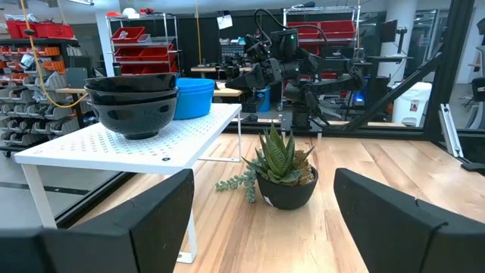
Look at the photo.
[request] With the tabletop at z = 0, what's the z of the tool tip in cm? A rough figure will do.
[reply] The tips are 20 cm up.
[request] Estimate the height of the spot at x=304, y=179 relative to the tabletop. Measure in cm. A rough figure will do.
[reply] Its height is 7 cm.
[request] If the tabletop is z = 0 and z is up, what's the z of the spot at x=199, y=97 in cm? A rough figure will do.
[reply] It's 18 cm up.
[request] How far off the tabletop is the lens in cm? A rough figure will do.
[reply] It's 26 cm up.
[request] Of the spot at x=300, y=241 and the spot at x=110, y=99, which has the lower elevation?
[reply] It's the spot at x=300, y=241.
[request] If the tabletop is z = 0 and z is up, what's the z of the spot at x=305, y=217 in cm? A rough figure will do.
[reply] It's 0 cm up.
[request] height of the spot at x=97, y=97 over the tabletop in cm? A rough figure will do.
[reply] It's 21 cm up.
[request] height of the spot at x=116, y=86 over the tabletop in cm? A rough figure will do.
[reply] It's 22 cm up.
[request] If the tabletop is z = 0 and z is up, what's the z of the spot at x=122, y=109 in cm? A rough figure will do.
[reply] It's 19 cm up.
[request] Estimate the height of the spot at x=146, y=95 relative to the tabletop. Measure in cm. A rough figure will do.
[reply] Its height is 21 cm.
